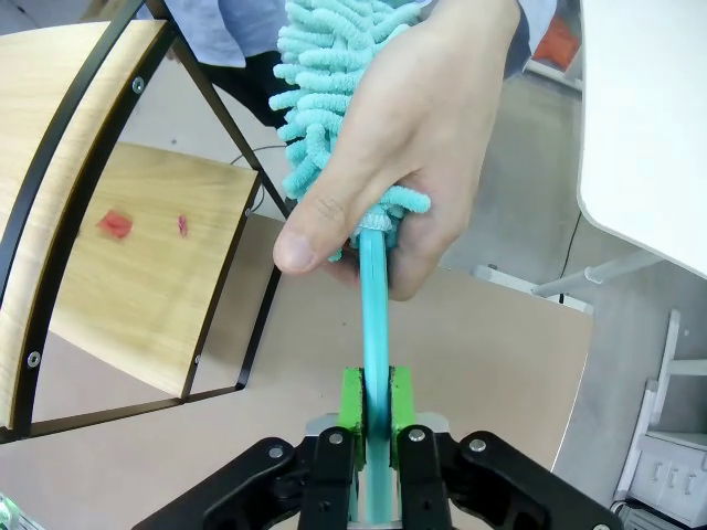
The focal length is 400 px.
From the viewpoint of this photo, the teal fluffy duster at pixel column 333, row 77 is 16.2 centimetres away.
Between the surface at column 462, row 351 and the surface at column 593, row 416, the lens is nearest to the surface at column 462, row 351.
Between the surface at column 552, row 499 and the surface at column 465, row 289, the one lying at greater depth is the surface at column 465, row 289.
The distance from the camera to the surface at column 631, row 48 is 45.3 centimetres.
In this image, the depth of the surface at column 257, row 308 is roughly 47.7 centimetres.
